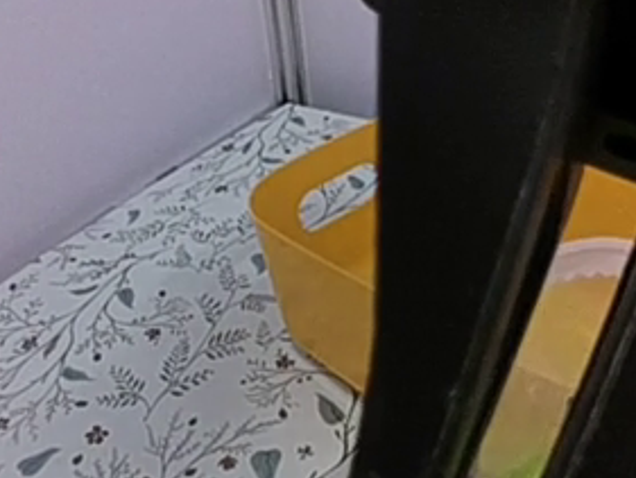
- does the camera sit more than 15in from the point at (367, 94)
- yes
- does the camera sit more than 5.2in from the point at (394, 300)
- no
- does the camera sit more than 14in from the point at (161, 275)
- yes
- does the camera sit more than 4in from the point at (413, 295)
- no
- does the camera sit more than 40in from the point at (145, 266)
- no
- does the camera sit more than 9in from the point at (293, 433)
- yes
